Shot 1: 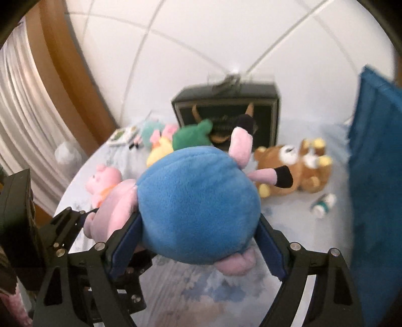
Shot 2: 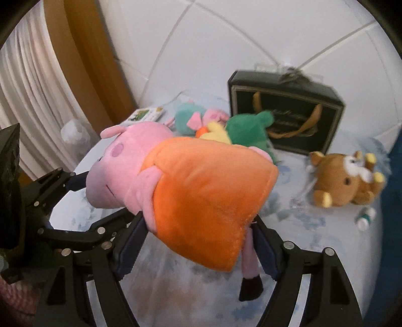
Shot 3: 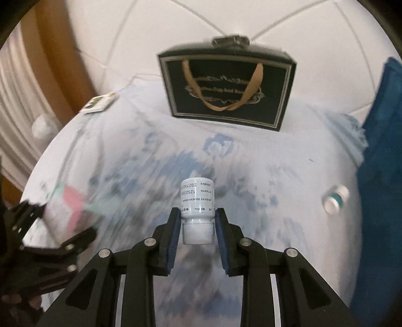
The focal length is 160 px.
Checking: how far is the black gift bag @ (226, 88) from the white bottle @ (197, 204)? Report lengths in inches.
~10.0 inches
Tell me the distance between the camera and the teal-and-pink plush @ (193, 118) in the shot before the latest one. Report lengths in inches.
The camera is 15.9 inches from the teal-and-pink plush @ (193, 118) in the shot before the latest one.
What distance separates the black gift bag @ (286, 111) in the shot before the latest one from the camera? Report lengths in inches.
Close to 10.8 inches.
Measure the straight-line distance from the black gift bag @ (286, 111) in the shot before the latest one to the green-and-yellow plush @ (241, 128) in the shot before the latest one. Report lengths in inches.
About 4.5 inches, straight-line.
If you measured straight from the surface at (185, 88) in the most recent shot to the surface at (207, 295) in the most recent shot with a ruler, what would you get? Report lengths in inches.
14.9 inches or so.
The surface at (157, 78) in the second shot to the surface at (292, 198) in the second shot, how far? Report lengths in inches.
Around 26.3 inches, point to point.
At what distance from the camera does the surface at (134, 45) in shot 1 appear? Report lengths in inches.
About 17.2 inches from the camera.
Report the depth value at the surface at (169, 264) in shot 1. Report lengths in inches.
10.8 inches.
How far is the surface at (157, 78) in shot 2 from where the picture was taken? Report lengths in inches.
The surface at (157, 78) in shot 2 sits about 22.7 inches away.
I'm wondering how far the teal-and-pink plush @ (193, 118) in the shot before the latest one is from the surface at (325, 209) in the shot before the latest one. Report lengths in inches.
About 15.7 inches, straight-line.
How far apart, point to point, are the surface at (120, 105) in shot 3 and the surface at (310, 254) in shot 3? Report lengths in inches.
Around 26.2 inches, point to point.
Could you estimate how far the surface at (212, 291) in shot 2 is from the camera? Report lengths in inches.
It's about 8.0 inches away.
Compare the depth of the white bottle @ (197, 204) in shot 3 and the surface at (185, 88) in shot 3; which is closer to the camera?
It looks like the white bottle @ (197, 204) in shot 3 is nearer.
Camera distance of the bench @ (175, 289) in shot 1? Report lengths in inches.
It's 9.2 inches away.
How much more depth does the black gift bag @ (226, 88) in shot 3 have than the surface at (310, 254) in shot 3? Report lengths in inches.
The black gift bag @ (226, 88) in shot 3 sits 4.1 inches further back.
